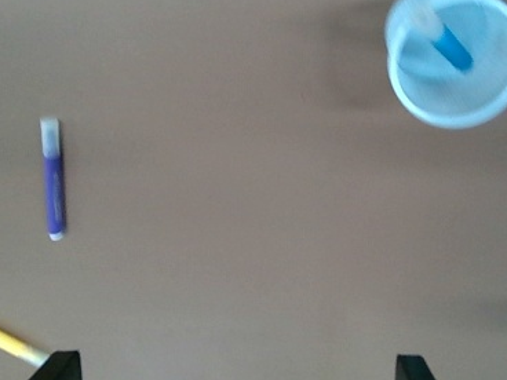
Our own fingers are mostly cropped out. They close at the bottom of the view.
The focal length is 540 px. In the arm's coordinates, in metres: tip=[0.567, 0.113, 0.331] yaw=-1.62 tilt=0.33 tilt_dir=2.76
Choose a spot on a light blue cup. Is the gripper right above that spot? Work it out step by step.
Light blue cup: pixel (488, 87)
Going straight down, the gripper lands at: (303, 85)
Gap right in the picture ~ 0.138 m
Gap up in the picture ~ 0.020 m
Picture right, in the arm's axes = (cos(yaw), sin(yaw)) = (cos(-1.62), sin(-1.62)) = (-0.049, -0.999)
Picture up, in the arm's axes = (-sin(yaw), cos(yaw)) = (0.999, -0.049)
Move = gap right * picture right + gap up * picture up = 0.138 * (-0.049, -0.999) + 0.020 * (0.999, -0.049) = (0.013, -0.139) m
Goal = tip + move = (0.567, 0.113) + (0.013, -0.139) = (0.580, -0.026) m
Distance to move = sqrt(0.013**2 + (-0.139)**2) = 0.140 m
Lined up (within 0.02 m)? 0.140 >= 0.02, so no
